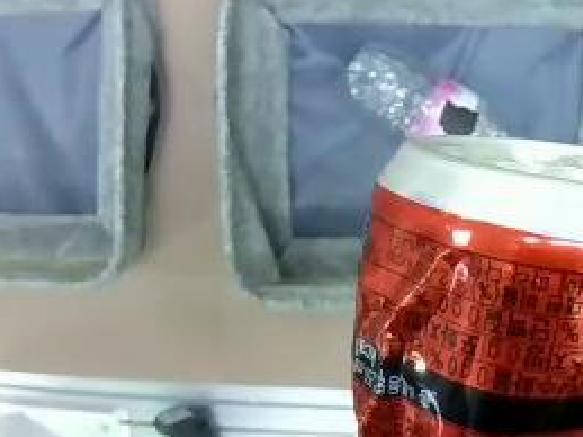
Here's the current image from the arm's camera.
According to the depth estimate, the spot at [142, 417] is 0.81 m from the camera.
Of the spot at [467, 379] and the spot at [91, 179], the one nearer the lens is the spot at [467, 379].
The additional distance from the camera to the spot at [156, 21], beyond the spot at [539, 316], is 0.50 m.
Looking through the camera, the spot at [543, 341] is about 0.09 m away.
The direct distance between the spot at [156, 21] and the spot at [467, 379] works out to 0.54 m.
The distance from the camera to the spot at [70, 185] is 0.62 m.
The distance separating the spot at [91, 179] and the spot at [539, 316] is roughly 0.56 m.
